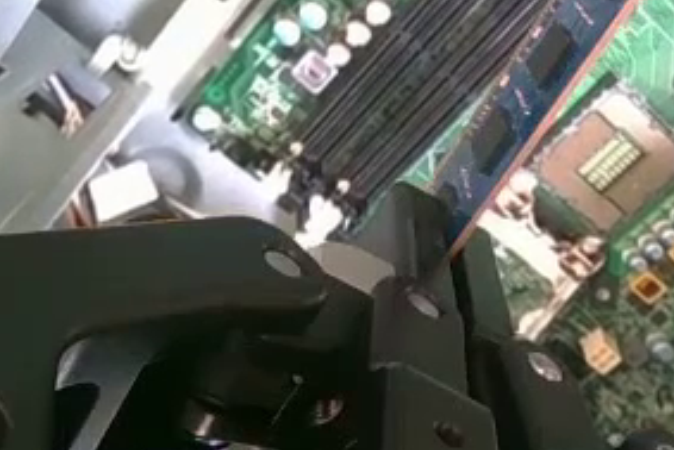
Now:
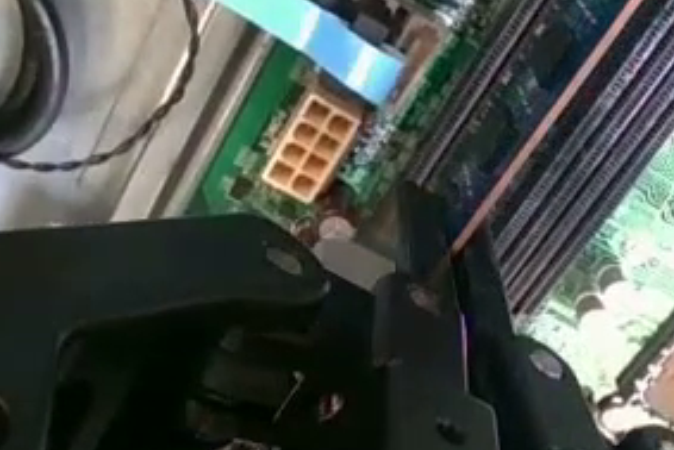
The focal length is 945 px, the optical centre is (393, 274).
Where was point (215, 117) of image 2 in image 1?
out of view
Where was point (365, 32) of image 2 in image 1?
out of view
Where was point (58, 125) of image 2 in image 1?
out of view
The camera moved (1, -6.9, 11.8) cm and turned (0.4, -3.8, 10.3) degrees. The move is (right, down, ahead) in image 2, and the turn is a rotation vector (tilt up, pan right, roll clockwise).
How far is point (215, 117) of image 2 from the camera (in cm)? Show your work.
Same point in image 1: out of view, so can't triangulate
Depth ≈ 17.7 cm
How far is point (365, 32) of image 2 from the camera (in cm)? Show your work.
Same point in image 1: out of view, so can't triangulate
Depth ≈ 14.2 cm
